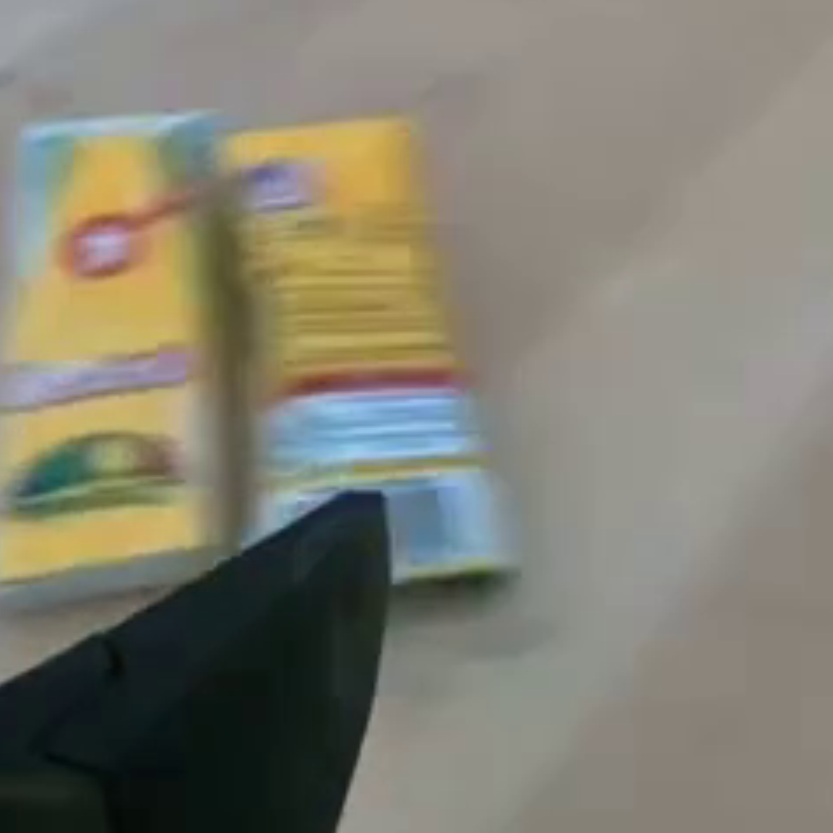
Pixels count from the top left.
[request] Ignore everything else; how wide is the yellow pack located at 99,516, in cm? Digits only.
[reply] 3.4
